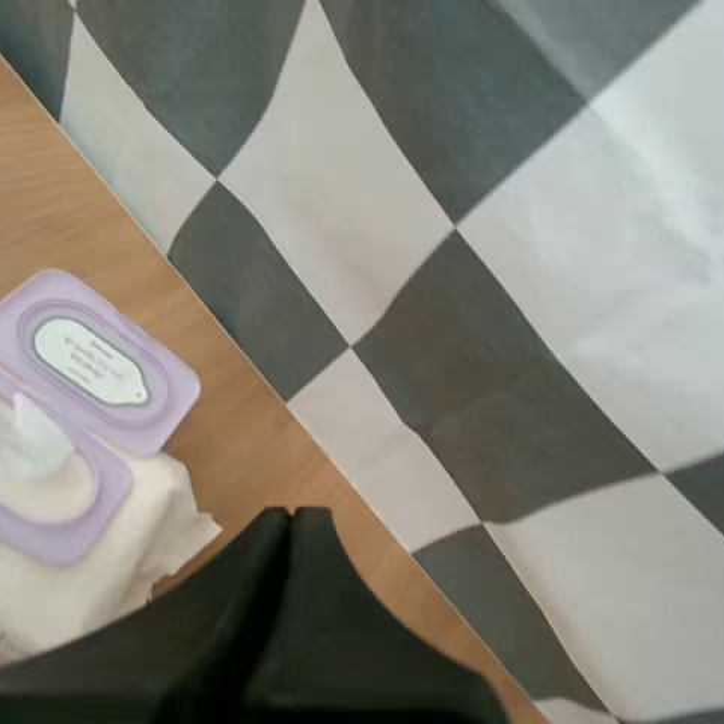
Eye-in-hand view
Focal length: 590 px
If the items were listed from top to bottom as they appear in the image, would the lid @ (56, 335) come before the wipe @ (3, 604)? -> yes
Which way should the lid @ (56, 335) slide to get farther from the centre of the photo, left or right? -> left
